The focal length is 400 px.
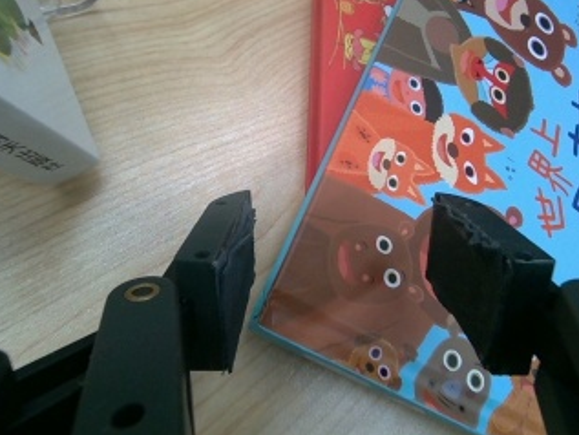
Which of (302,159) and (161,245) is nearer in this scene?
(161,245)

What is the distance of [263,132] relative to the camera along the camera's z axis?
137 millimetres

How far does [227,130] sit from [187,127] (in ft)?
0.042

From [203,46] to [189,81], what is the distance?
0.016m

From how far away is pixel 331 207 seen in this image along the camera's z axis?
0.126 m

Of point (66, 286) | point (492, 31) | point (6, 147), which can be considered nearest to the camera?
point (6, 147)

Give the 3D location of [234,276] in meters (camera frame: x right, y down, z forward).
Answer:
(-0.011, 0.012, 0.079)

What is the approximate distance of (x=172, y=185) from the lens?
12.1 cm

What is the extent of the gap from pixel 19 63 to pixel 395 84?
113mm

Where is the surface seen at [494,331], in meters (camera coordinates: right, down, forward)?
(0.038, 0.021, 0.072)

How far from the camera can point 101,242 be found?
0.363ft

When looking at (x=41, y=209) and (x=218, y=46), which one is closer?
(x=41, y=209)

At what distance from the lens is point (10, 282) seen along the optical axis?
10.1 centimetres

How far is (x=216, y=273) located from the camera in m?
0.069

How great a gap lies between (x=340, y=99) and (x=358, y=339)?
0.080 metres

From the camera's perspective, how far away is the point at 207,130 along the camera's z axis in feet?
0.426

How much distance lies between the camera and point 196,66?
0.443 feet

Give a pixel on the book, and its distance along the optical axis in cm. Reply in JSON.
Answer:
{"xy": [508, 136], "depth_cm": 15.2}
